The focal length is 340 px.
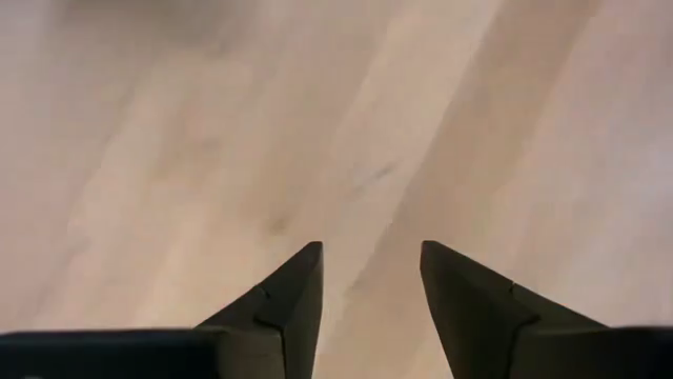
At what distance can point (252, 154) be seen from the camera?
0.17 metres

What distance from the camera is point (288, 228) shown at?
0.577 ft

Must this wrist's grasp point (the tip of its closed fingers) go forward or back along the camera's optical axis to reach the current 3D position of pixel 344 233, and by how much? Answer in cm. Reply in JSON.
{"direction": "forward", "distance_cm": 7.0}

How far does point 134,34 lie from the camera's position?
0.16m

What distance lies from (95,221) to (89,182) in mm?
19

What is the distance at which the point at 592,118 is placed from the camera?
193 millimetres

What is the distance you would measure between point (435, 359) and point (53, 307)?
200 mm

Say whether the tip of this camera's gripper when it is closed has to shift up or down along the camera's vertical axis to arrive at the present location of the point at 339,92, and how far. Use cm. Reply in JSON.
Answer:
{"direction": "up", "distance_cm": 7.1}

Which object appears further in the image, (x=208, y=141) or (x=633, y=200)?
(x=633, y=200)

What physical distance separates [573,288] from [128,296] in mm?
245

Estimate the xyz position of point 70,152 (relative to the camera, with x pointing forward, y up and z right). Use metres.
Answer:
(0.161, 0.020, -0.128)

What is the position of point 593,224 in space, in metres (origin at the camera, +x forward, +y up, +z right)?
(0.198, -0.019, 0.149)

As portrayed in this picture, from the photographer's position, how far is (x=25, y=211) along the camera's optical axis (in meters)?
0.16

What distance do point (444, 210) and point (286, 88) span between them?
0.10 metres

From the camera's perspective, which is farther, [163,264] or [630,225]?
[630,225]

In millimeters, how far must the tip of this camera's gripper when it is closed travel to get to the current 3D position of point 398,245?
78

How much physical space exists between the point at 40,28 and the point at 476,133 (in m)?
0.22

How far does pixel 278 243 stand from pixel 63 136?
0.373 ft

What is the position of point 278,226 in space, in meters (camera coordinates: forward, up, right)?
(0.175, -0.017, -0.031)

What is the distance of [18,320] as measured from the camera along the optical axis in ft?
0.53

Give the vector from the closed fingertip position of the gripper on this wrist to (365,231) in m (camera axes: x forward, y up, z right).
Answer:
(0.072, -0.001, 0.004)

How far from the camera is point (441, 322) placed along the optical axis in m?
0.09

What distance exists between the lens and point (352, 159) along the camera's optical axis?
0.18 m

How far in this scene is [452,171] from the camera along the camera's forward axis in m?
0.18

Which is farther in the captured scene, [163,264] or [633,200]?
[633,200]
